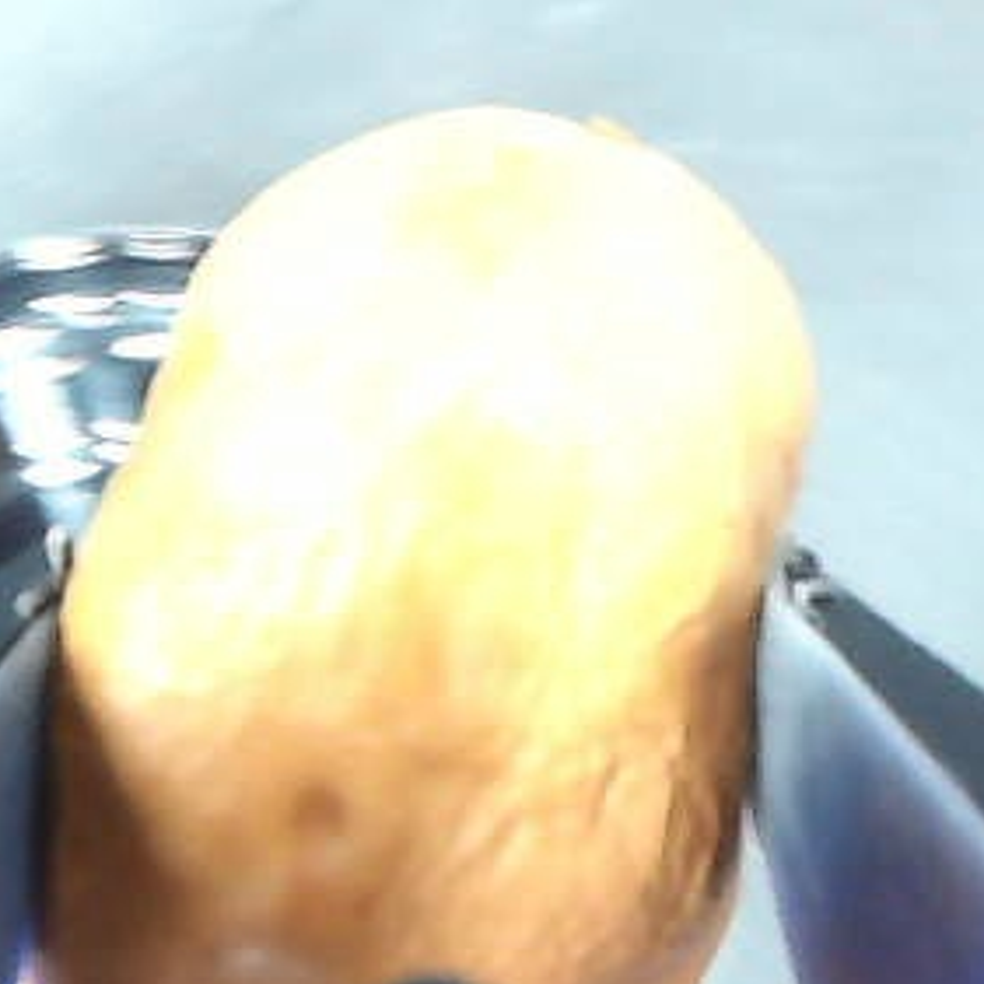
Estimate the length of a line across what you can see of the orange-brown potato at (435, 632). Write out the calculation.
Real size ≈ 5.8 cm
Edge pixels: (74, 572), (747, 684)
Apparent size = √((747 − 74)² + (684 − 572)²) = 682 px
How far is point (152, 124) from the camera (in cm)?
62.3
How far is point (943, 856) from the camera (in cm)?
10.6
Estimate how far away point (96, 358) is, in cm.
44.8
